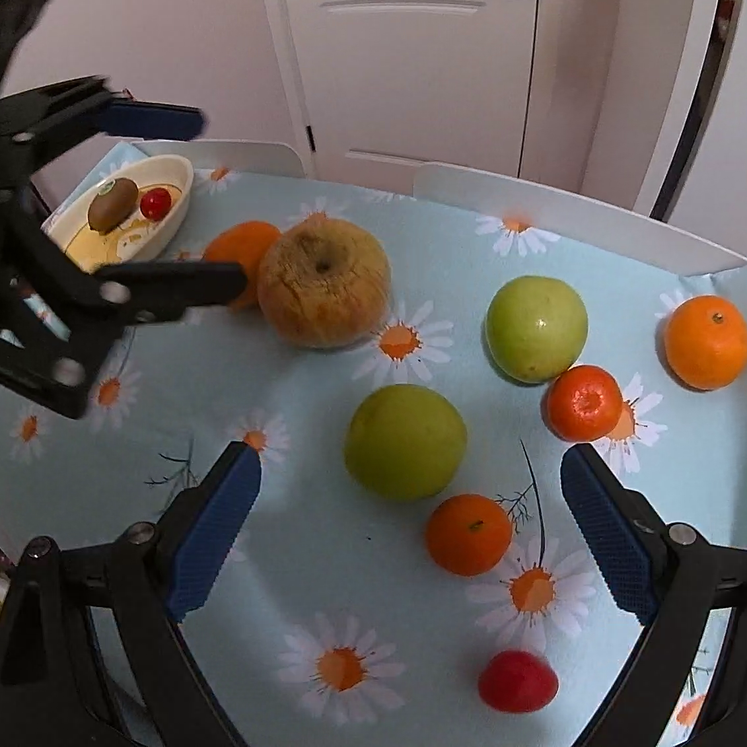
If I exchange the positions of the mandarin seen at column 467, row 534 and the kiwi, which way does the kiwi travel in this photo, right or left?
A: right
B: left
A: right
Which is safer from a crop that removes the bottom part of the photo, the orange seen at column 238, row 249 or the mandarin seen at column 467, row 534?
A: the orange
B: the mandarin
A: the orange
If the camera swivels sideways, in which direction, left or right, is the kiwi lost before it is ever centred?
A: right
B: left
A: right
Which statement about distance from the camera is false: the orange seen at column 238, row 249 is nearer or the mandarin seen at column 467, row 534 is nearer?
A: the orange is nearer
B: the mandarin is nearer
A: the orange is nearer
Suppose a light puff of air blows the small red fruit seen at column 156, row 204 slightly toward the camera's left. Do the small red fruit seen at column 156, row 204 and the wrinkled apple seen at column 324, row 285 end up closer together or further apart?
A: closer together
B: further apart
B: further apart
Would it be false to say the mandarin seen at column 467, row 534 is to the right of the orange seen at column 238, row 249 from the camera's view?
A: no
B: yes
A: no
